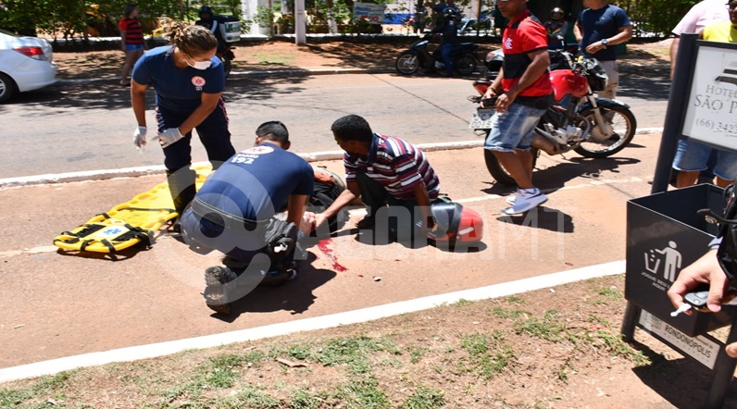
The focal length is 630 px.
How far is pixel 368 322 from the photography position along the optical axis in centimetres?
386

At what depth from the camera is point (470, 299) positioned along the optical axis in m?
4.13

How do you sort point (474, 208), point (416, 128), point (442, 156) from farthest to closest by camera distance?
1. point (416, 128)
2. point (442, 156)
3. point (474, 208)

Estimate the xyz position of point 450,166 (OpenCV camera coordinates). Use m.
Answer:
(0.94, -0.44, 7.27)

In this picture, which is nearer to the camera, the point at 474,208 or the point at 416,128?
the point at 474,208

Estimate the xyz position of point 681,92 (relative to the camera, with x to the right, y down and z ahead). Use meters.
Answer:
(1.81, -0.65, 3.68)

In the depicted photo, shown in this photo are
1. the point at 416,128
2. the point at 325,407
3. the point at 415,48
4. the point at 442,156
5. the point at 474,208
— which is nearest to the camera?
the point at 325,407

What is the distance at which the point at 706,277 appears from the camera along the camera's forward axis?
240 centimetres

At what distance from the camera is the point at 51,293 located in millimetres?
4311

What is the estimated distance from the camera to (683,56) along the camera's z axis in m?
3.63

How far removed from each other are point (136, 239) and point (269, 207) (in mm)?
1428

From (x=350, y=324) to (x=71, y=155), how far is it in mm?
5208

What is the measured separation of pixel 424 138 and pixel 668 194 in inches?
208

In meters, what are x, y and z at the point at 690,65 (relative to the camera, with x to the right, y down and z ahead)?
(1.83, -0.79, 3.62)

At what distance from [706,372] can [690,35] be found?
1870 mm

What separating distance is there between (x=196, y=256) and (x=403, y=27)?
1800cm

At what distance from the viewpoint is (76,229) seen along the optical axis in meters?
5.12

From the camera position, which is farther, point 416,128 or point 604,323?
point 416,128

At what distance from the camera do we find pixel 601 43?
7.75 metres

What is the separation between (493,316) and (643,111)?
27.4ft

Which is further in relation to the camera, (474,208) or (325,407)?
(474,208)

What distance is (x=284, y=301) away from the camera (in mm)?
4281

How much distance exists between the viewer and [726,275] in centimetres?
225
